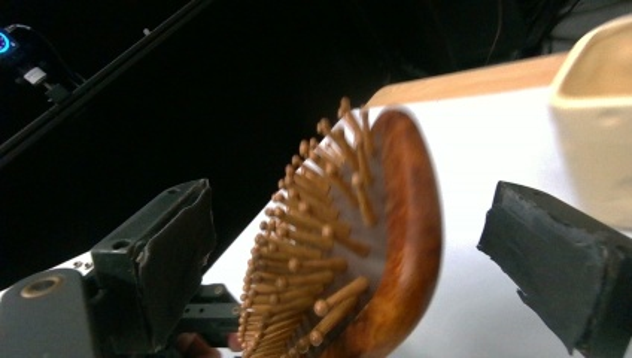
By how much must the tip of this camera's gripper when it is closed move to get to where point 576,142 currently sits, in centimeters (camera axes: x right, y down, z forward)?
(14.1, -2.7, 7.2)

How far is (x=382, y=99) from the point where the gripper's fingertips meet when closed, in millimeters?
535

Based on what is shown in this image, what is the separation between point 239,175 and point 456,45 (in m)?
1.071

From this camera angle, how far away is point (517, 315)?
0.215 metres

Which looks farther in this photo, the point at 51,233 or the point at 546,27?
the point at 546,27

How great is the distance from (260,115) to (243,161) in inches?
7.25

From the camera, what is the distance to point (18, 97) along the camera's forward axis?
833 mm

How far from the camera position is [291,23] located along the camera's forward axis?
123.7 cm

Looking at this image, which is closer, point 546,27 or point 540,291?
point 540,291

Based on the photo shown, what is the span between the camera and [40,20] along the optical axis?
33.03 inches

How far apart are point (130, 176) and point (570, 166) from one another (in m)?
1.072

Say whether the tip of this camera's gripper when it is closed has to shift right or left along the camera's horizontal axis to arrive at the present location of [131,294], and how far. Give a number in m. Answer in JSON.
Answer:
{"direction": "left", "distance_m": 0.044}

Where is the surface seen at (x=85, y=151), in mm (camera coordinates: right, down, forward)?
(-652, -77, 913)

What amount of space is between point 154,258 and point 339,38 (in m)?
1.450

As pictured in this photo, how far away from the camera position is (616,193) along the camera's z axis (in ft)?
0.625

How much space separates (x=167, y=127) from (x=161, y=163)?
0.381ft

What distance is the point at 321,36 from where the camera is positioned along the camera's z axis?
1.324 meters

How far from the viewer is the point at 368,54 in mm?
1464

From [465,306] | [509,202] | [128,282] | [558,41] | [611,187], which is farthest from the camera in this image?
[558,41]

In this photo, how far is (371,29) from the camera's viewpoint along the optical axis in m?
1.390

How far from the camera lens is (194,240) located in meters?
0.081

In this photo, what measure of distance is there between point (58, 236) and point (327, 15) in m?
1.210

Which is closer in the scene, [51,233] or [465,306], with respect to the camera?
[465,306]

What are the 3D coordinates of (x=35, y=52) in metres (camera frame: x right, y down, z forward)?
(-0.730, -0.327, 0.839)

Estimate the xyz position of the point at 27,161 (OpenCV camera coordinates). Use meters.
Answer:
(-0.757, -0.044, 0.846)

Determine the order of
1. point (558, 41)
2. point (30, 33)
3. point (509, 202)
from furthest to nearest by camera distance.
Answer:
point (558, 41) → point (30, 33) → point (509, 202)

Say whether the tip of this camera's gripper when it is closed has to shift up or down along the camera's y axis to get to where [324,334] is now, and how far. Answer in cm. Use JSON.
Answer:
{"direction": "down", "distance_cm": 3.4}
